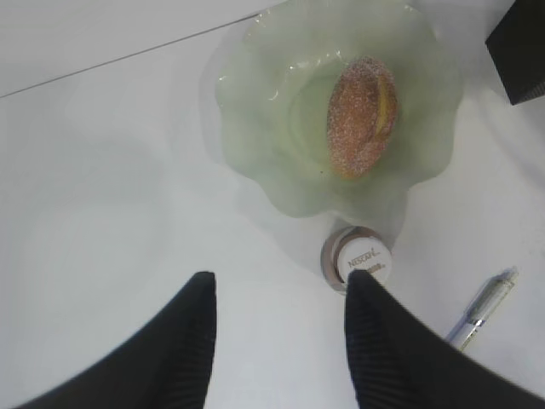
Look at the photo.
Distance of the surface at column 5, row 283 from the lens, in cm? About 44.7 cm from the camera.
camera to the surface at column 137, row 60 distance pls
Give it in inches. About 18.3 in from the camera.
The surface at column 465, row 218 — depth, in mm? Close to 400 mm.
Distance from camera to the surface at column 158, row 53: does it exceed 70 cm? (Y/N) N
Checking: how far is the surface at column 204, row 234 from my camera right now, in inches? Looks like 16.8 in.
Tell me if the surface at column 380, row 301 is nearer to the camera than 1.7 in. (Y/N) N
